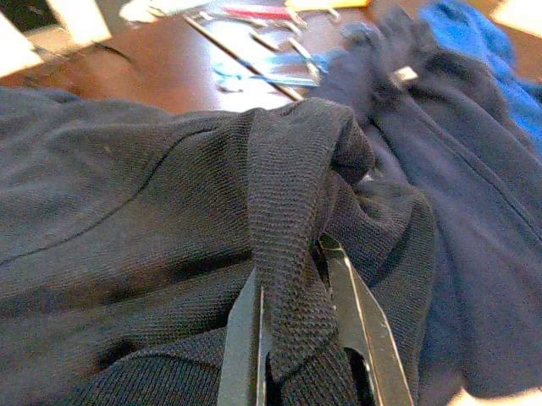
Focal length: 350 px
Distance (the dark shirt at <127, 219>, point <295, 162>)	0.084 m
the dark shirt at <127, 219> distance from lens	0.136 m
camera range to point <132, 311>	0.113 m
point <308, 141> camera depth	0.089 m
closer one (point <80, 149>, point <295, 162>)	point <295, 162>
